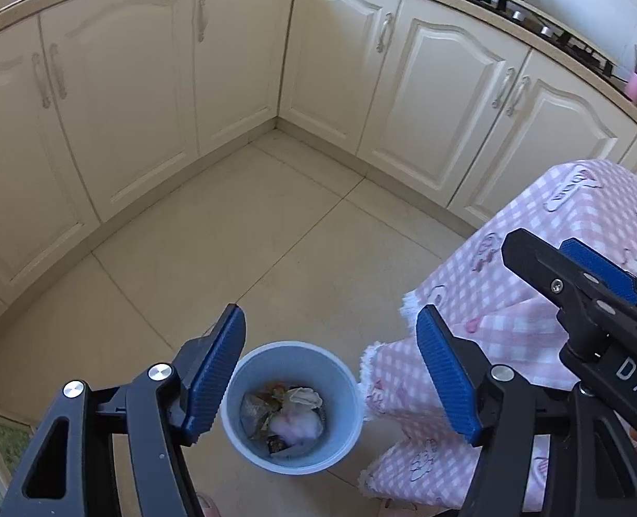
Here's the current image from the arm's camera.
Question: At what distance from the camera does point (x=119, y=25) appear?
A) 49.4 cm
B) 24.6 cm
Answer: A) 49.4 cm

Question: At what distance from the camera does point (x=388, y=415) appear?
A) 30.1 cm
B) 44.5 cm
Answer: B) 44.5 cm

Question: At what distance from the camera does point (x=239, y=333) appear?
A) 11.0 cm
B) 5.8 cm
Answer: A) 11.0 cm

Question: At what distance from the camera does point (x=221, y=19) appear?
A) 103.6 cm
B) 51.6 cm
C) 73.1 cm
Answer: C) 73.1 cm

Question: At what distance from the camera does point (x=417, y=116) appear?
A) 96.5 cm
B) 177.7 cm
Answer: A) 96.5 cm

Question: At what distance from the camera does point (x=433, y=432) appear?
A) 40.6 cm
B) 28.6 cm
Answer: A) 40.6 cm

